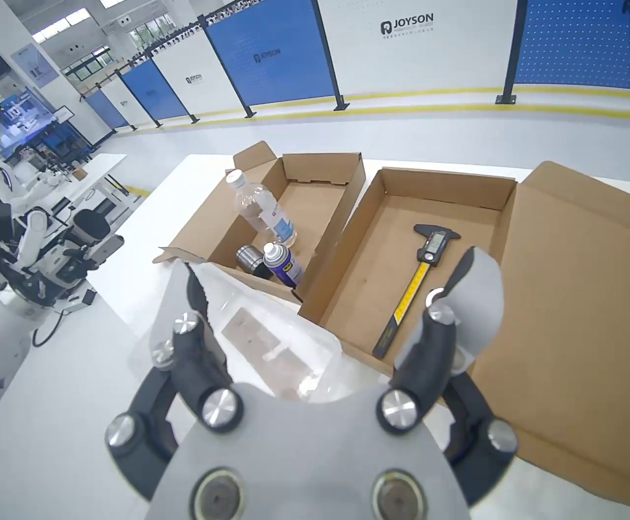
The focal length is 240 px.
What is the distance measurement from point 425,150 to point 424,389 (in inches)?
74.71

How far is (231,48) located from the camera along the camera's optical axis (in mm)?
2497

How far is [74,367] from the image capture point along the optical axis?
163.4 cm

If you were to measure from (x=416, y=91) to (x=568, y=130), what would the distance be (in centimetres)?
114.1

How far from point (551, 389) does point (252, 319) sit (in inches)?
16.11

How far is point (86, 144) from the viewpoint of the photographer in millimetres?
4419

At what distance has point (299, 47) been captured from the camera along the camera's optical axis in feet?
7.04

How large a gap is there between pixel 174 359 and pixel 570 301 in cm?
37.4

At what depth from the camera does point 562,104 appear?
1.44 meters

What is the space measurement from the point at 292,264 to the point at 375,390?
317 mm

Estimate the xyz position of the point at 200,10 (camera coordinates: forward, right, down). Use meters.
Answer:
(2.461, -1.287, -2.711)

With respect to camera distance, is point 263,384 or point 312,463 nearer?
point 312,463

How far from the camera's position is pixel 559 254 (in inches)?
10.51

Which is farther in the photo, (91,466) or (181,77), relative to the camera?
(181,77)

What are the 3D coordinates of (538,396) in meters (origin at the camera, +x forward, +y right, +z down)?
(0.209, 0.218, 0.142)

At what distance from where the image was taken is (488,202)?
14.88 inches

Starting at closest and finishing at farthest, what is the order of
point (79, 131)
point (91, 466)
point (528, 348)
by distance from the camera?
point (528, 348) < point (91, 466) < point (79, 131)

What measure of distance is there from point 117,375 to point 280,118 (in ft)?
9.43

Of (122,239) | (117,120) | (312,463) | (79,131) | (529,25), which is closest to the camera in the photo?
(312,463)

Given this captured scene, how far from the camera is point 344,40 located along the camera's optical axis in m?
1.92

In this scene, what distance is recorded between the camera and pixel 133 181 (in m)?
3.33

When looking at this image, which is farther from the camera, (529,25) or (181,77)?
(181,77)

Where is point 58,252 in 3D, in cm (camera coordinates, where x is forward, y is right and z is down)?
(32.7, -38.3, 0.5)
